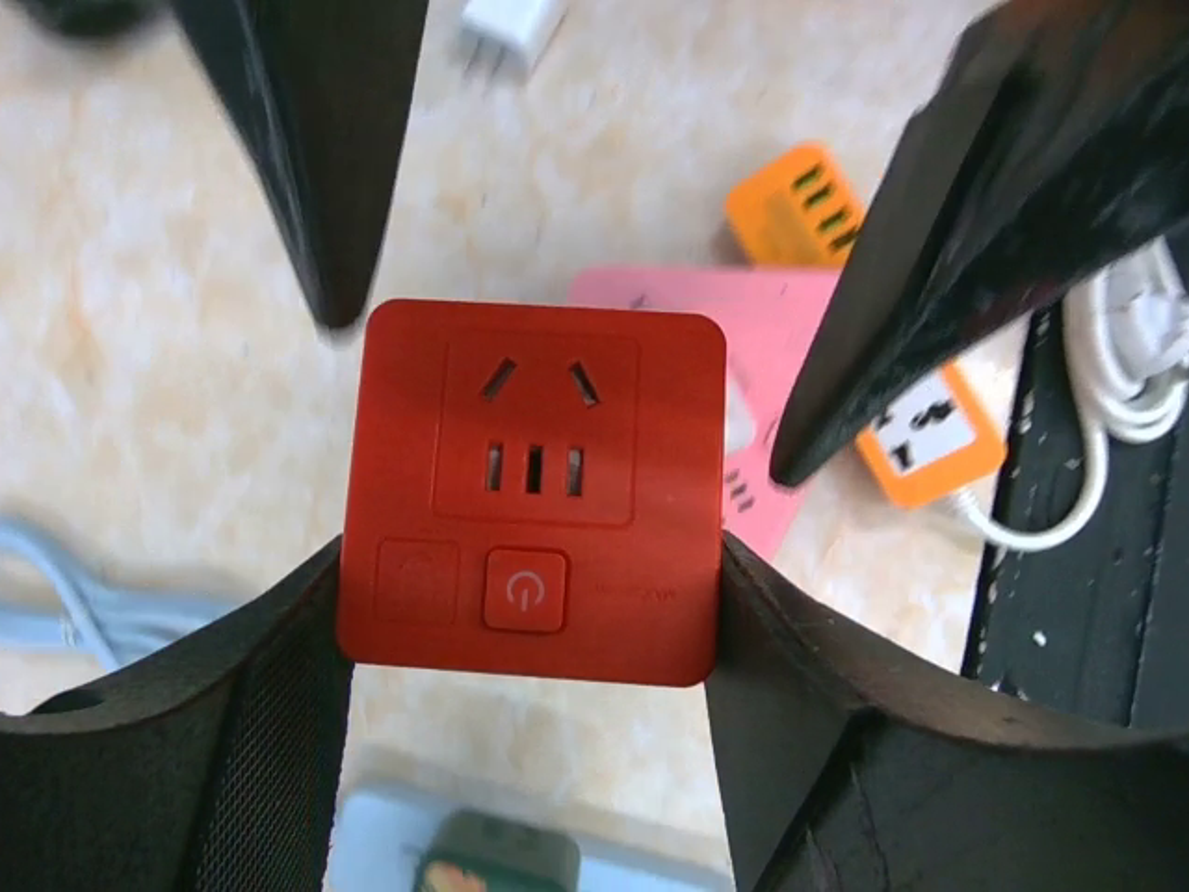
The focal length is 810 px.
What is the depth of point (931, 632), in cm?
35.1
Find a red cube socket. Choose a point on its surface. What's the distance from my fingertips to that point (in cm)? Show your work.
Where the fingertips would meet: pixel (535, 550), depth ≈ 14.9 cm
Red cube socket: pixel (530, 539), depth ≈ 12.4 cm
Forward = object depth − fingertip depth = 12.4 − 14.9 = -2.5 cm
Right of the fingertips ≈ -0.1 cm
Down from the fingertips ≈ -0.5 cm
Total distance = √(forward² + right² + down²) = √((-2.5)² + (-0.1)² + (-0.5)²) = 2.6 cm
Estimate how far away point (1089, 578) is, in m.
0.345
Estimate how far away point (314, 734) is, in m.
0.110
